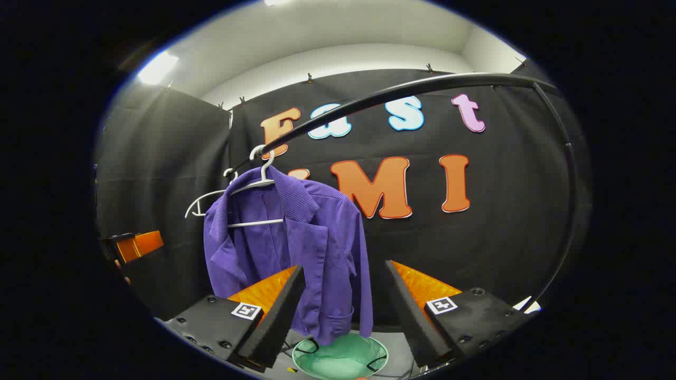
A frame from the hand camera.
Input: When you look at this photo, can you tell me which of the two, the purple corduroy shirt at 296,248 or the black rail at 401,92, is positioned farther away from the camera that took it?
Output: The purple corduroy shirt is further away.
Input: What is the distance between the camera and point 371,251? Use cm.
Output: I'd estimate 73.3 cm.
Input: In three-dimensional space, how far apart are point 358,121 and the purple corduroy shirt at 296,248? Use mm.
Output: It comes to 706 mm.
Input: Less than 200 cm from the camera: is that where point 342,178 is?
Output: yes
